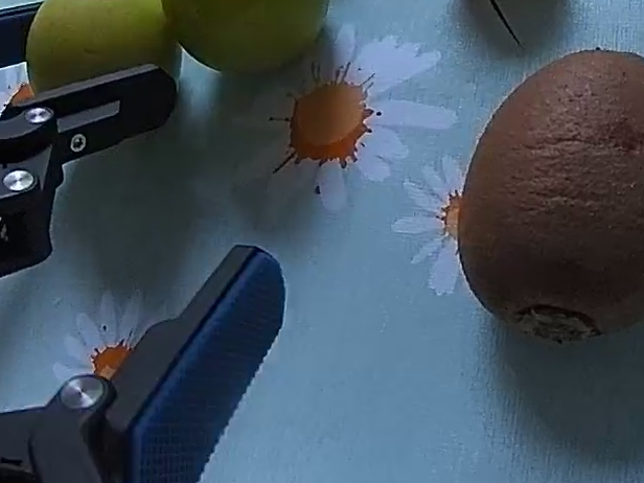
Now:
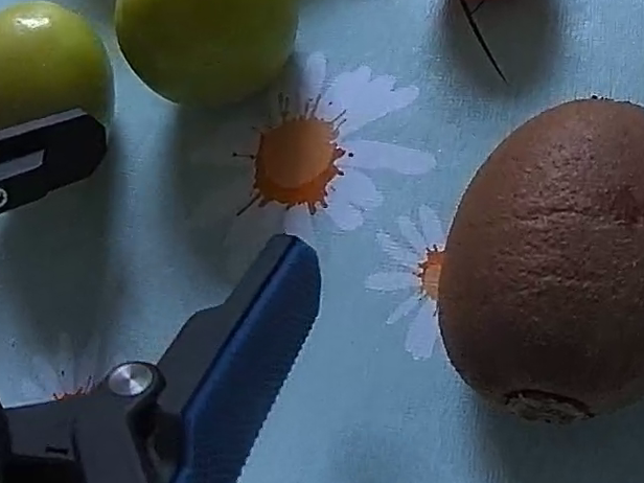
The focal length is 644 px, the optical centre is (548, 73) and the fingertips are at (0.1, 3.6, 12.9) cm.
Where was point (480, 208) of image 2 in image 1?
[494, 143]
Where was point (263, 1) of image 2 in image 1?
out of view
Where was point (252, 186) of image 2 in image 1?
[287, 146]
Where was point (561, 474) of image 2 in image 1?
[573, 392]
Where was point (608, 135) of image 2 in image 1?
[609, 76]
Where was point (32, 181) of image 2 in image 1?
[109, 128]
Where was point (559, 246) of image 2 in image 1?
[564, 170]
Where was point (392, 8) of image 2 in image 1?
out of view
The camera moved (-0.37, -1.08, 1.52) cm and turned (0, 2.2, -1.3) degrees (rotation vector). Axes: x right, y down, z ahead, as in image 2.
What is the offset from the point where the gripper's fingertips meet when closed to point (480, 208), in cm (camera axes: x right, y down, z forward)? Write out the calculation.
Match in image 1: (494, 143)
Lens distortion: small
Corrected for the turn = (494, 143) rotated by (0, -2.2, 1.3) degrees = (467, 142)
Parallax in y = 142 - 208 = -66 px
Pixels from centre = 142 - 73 = 69 px
Depth = (focal length * move down - pixels from centre * move ahead) / parallax = (644 * (-1.08) - 69 * 1.52) / (-66) = (-695.52 - 104.88) / (-66) = -800.4 / (-66) = 12.1 cm
Right of the camera = (x - centre x) * depth / focal length = (480 - 548) * 12.1 / 644 = -1.3 cm
Down from the camera = (y - centre y) * depth / focal length = (208 - 73) * 12.1 / 644 = 2.5 cm
Offset = (right, down, depth) - fingertips = (-1.3, 2.5, 12.1) - (0.1, 3.6, 12.9) = (-1.4, -1.1, -0.8) cm
Between the fingers? maybe
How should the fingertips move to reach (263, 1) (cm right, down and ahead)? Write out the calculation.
Match in image 1: out of view, so can't triangulate
Depth by eye ≈ 14.5 cm
Right of the camera ≈ -6.9 cm
Down from the camera ≈ -1.7 cm
Offset = (right, down, depth) - fingertips = (-6.9, -1.7, 14.5) - (0.1, 3.6, 12.9) = (-7.0, -5.3, 1.6) cm
Between the fingers? no
